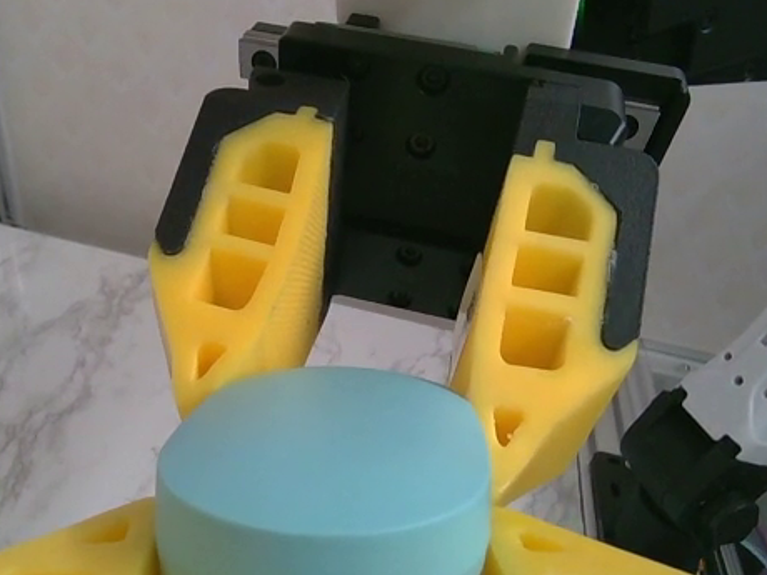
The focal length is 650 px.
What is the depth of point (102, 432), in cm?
54.9
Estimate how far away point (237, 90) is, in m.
0.126
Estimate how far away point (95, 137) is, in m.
0.770
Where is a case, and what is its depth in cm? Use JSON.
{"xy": [322, 559], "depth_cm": 5.9}
